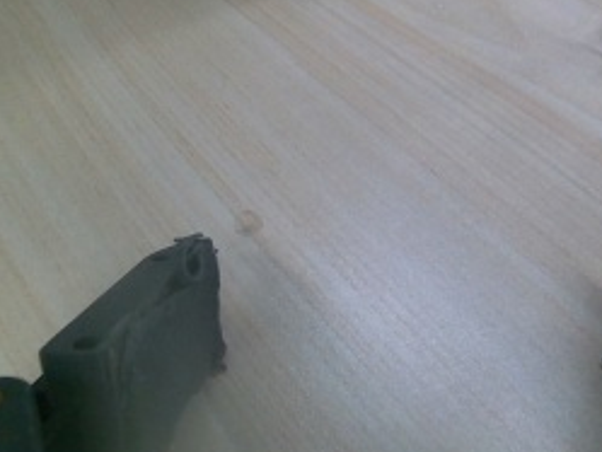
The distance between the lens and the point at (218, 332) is 106 mm.
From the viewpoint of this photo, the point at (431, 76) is 135 mm away.
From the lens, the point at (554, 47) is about 134 mm away.
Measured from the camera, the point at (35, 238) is 126 mm away.
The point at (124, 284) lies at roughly 77 mm from the camera.
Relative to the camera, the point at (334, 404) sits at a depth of 98 mm.
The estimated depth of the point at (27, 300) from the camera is 118 mm.
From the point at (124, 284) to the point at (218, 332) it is 33 mm.
